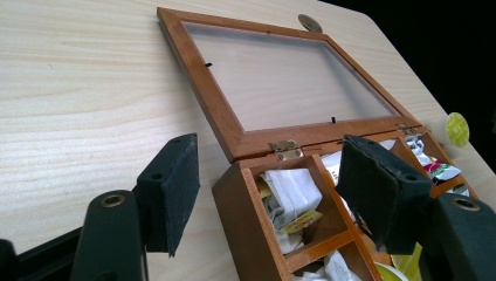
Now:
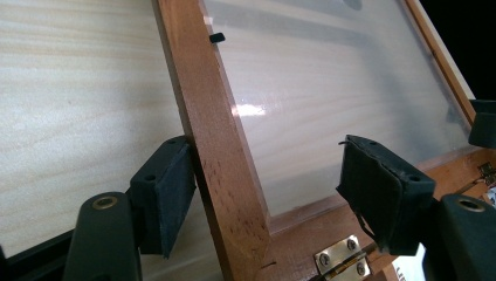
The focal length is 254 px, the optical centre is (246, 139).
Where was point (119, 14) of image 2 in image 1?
[158, 44]
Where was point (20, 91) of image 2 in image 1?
[115, 82]
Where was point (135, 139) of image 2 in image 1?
[172, 107]
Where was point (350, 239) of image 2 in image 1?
[291, 140]
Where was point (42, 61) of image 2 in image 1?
[123, 68]
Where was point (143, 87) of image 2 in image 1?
[174, 81]
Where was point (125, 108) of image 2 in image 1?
[166, 91]
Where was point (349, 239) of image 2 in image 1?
[290, 140]
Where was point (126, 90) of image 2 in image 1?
[166, 82]
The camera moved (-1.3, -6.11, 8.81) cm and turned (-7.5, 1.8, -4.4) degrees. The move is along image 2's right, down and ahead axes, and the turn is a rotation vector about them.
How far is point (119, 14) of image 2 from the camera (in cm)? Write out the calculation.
In image 1: (158, 44)
Lens distortion: small
Corrected for the turn = (158, 44) rotated by (7.5, -1.8, 4.4) degrees = (153, -5)
Parallax in x = 153 - 119 = 34 px
Pixels from centre = 153 - 246 = -93 px
Depth = (focal length × move right - pixels from centre × move ahead) / parallax = (254 × (-1.3) - (-93) × 8.81) / 34 = (-330.2 - (-819.33)) / 34 = 489.13 / 34 = 14.4 cm
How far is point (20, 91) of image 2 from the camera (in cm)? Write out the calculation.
In image 1: (115, 82)
Lens distortion: small
Corrected for the turn = (115, 82) rotated by (7.5, -1.8, 4.4) degrees = (105, 33)
Parallax in x = 105 - 20 = 85 px
Pixels from centre = 105 - 246 = -141 px
Depth = (focal length × move right - pixels from centre × move ahead) / parallax = (254 × (-1.3) - (-141) × 8.81) / 85 = (-330.2 - (-1242.21)) / 85 = 912.01 / 85 = 10.7 cm
